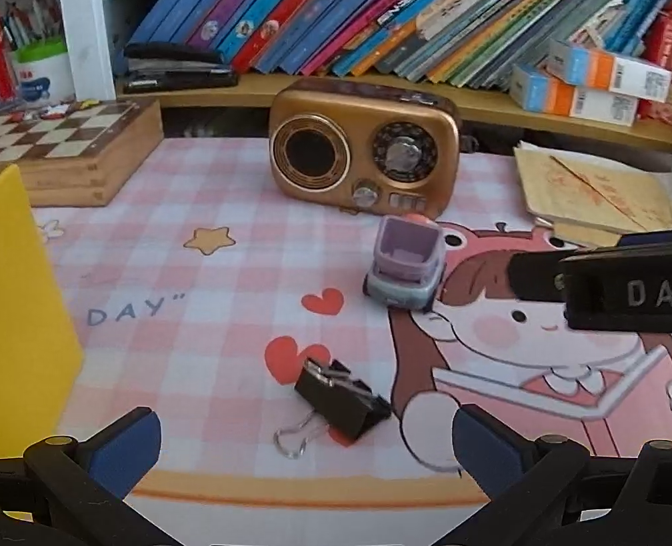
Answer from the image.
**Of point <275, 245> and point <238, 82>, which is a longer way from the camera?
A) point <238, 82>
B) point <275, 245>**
A)

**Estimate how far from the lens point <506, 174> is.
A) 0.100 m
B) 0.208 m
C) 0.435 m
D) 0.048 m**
C)

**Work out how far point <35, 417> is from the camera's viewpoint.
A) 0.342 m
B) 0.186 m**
B)

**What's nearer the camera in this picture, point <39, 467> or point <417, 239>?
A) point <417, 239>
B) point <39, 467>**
B)

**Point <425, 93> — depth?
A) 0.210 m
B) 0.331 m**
B)

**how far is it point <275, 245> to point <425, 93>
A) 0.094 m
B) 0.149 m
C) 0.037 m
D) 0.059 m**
B)

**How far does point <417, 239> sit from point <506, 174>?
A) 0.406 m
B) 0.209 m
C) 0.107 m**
B)

